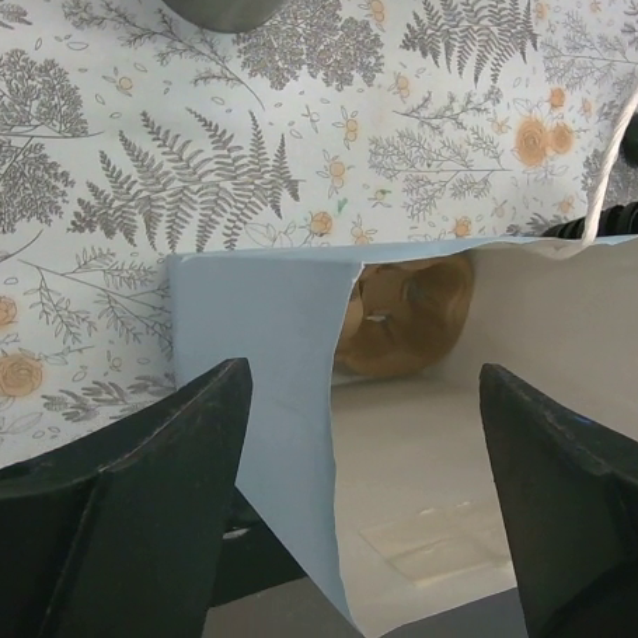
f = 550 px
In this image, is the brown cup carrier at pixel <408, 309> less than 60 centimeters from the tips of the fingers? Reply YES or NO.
YES
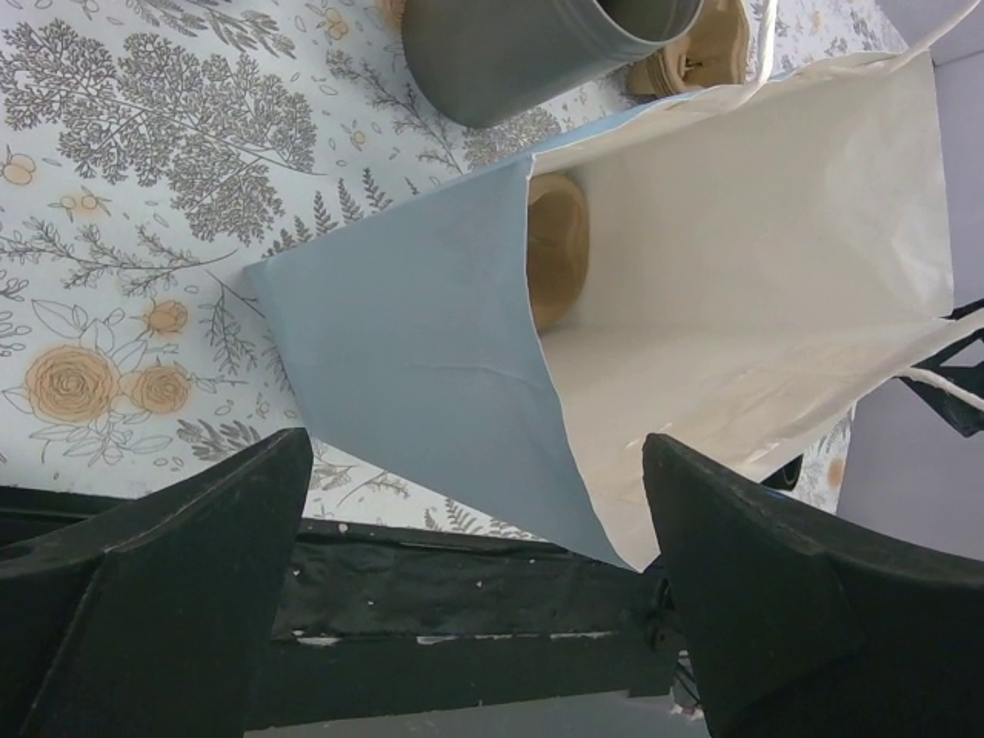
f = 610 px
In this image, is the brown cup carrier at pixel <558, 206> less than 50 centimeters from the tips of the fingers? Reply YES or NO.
YES
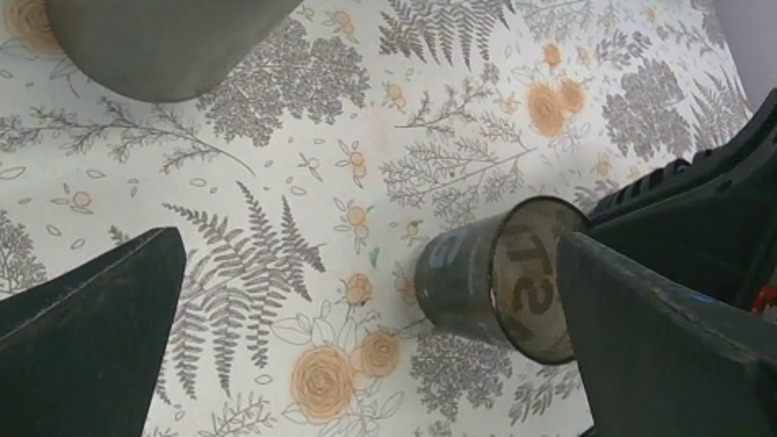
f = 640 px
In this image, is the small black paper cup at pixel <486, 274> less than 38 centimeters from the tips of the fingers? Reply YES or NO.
YES
